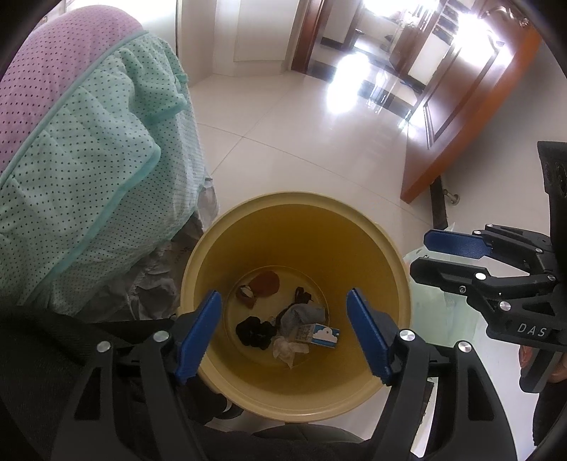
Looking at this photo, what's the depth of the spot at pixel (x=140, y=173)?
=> 12.0 centimetres
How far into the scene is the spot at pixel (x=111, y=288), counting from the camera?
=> 19.7 centimetres
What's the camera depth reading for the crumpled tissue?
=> 41.5 centimetres
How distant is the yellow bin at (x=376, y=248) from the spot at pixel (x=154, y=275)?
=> 33.2 centimetres
